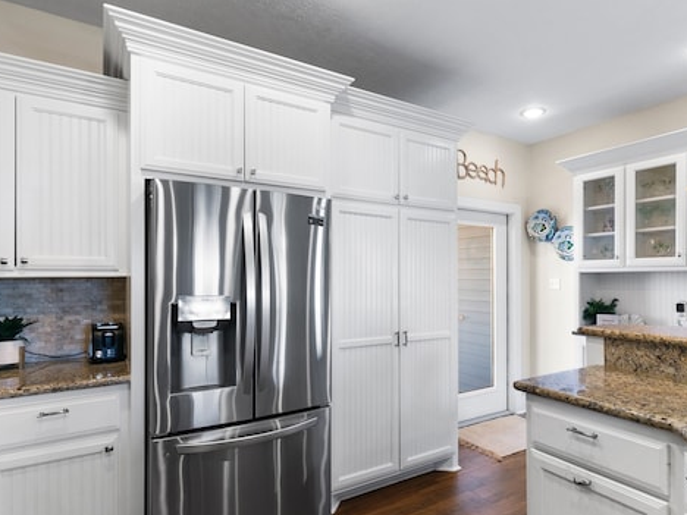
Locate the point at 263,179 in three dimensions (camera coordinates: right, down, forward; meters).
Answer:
(-0.38, -0.38, 2.26)

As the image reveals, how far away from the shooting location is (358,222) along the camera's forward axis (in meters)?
2.69

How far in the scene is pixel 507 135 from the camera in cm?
430

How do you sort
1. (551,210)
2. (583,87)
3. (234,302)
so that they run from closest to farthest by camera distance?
(234,302) → (583,87) → (551,210)

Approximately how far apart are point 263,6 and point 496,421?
12.3 ft

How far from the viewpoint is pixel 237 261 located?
2.05 meters

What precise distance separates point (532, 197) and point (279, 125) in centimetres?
307

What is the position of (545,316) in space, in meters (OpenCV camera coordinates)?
(1.97, 0.57, 4.25)

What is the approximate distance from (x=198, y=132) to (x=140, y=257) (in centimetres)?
63

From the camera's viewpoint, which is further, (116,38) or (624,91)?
(624,91)

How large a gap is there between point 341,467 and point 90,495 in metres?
1.25

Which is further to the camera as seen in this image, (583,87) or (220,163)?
(583,87)

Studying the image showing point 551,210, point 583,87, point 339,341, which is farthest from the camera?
point 551,210

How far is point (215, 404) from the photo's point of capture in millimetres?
1980

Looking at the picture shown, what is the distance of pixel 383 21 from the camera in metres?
2.46

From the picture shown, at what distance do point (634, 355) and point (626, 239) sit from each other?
71.5 inches

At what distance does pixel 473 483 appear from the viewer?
2.87 meters

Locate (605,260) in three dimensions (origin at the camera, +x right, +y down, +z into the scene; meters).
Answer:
(2.12, 0.03, 3.51)

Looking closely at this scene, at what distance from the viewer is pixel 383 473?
8.99ft

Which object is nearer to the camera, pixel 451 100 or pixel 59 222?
pixel 59 222

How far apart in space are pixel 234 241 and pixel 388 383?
135 cm

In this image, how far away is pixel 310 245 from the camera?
7.33 ft

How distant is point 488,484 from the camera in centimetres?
285
